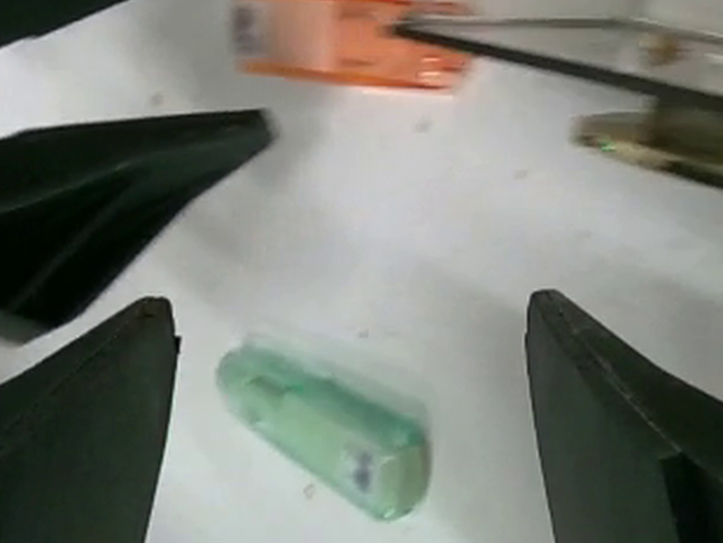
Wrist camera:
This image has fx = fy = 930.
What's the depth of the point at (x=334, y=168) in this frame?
25.7 cm
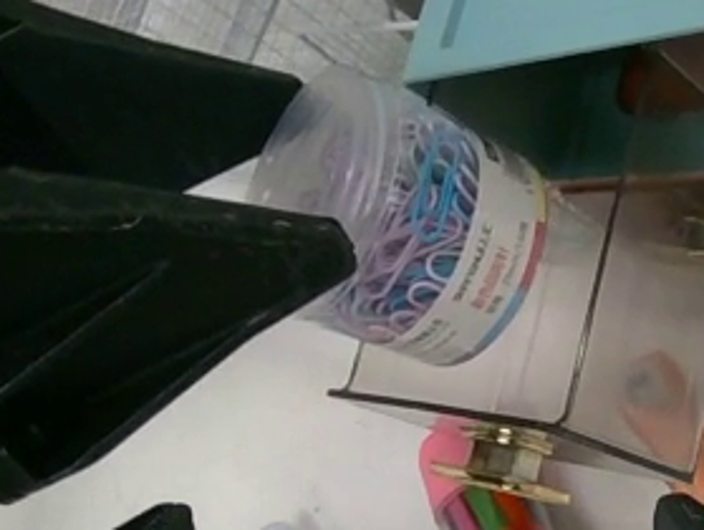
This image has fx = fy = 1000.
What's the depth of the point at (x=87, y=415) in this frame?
20.8 cm
